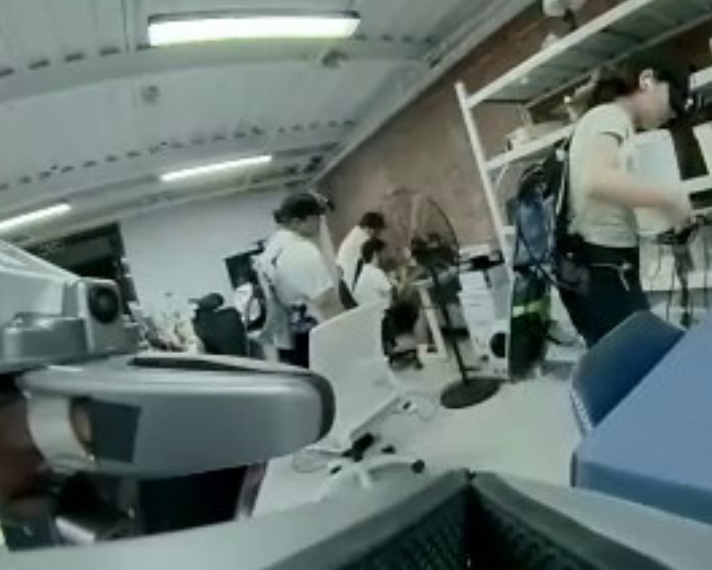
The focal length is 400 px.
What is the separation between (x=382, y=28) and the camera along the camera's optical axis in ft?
9.693

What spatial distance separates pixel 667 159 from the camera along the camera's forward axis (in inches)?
30.10

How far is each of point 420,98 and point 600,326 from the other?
3.283 m

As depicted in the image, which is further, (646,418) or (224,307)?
(224,307)

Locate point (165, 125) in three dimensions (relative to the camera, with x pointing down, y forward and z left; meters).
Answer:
(-1.487, 3.779, 1.873)

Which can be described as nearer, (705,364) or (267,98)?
(705,364)

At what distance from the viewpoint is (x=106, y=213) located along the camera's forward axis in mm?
5012

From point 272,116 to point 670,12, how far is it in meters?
3.868

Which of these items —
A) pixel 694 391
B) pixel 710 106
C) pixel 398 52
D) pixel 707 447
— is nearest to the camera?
pixel 707 447

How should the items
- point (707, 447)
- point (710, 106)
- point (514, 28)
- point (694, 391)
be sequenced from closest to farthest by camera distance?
point (707, 447)
point (694, 391)
point (710, 106)
point (514, 28)

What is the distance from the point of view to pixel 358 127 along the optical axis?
475.3 centimetres

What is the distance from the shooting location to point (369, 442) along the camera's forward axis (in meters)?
2.173

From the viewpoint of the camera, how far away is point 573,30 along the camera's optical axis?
1569 millimetres

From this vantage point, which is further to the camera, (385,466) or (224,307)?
(224,307)

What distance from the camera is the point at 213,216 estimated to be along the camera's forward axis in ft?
18.147

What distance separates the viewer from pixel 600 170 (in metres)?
0.819

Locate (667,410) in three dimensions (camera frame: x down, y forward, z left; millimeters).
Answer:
(159, 385, -368)

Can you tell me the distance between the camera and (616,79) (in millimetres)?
891

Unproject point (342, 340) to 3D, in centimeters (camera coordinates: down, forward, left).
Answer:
(22.1, 166.2, 5.7)

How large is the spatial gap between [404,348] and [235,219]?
3.126 metres

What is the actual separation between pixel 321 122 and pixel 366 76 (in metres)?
1.133

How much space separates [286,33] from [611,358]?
7.590ft

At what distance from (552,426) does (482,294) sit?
4.004 ft
